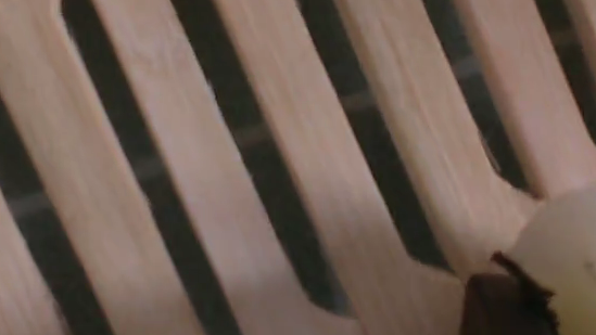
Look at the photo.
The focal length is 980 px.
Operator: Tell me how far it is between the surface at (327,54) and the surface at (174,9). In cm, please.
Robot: 2.1
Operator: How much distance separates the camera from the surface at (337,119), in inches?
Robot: 5.1
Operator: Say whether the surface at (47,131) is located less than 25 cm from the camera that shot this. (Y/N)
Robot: Y
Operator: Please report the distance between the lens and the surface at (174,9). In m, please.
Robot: 0.123
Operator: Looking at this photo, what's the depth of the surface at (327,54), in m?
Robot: 0.129
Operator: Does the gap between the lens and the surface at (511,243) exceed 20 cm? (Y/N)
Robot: N
